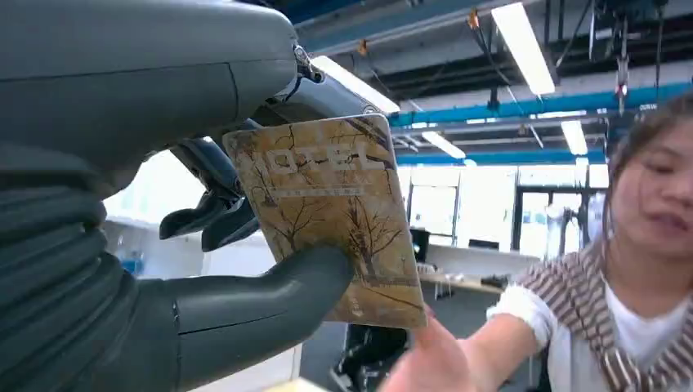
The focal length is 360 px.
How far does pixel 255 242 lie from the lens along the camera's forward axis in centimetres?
55.8

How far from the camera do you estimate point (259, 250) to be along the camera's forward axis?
1.857 feet

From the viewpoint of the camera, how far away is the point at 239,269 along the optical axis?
0.545 meters
